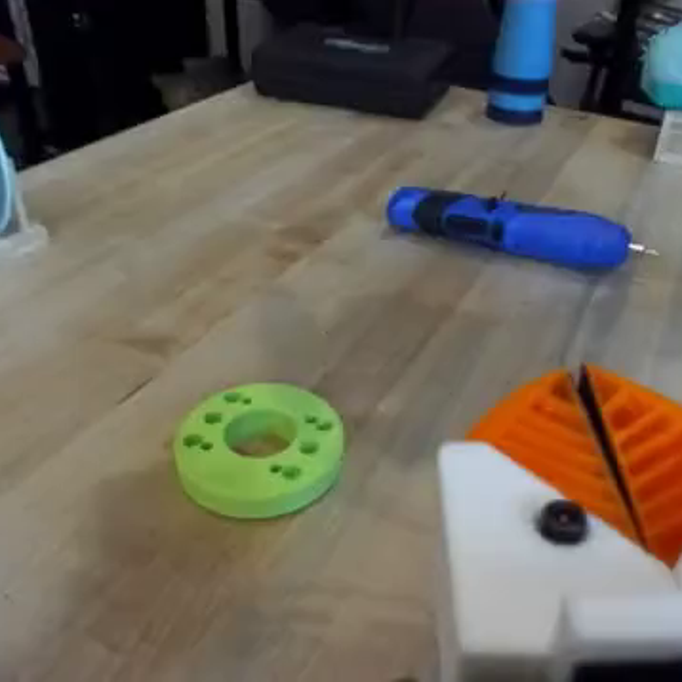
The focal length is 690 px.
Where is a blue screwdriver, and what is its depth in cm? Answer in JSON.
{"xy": [505, 231], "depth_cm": 57.2}
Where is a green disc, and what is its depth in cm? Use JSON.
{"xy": [261, 448], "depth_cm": 38.3}
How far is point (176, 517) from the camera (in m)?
0.347
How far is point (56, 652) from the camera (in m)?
0.287
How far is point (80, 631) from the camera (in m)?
0.295
